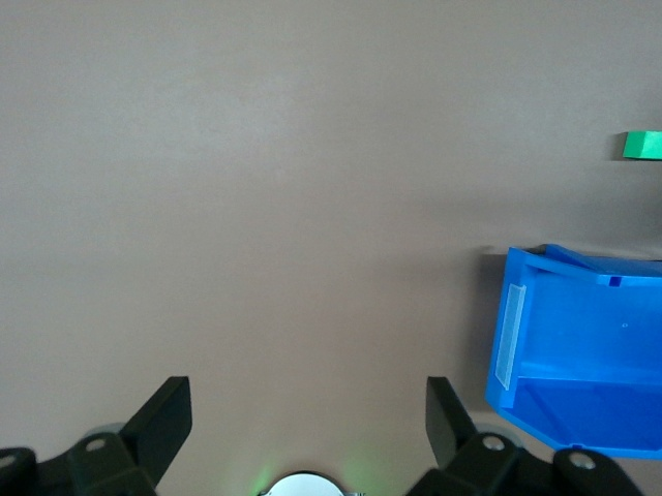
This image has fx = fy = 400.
<question>Tell me the distance between the camera and the surface at (389, 72). I need it in m. Format: JSON</question>
<answer>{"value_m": 0.546}</answer>
<question>Depth of the surface at (84, 357) from the viewer in m? Format: JSON</question>
<answer>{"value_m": 0.668}</answer>
<question>Is the camera closer to the surface at (527, 101) than to the surface at (198, 447)? Format: JSON</question>
<answer>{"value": true}</answer>
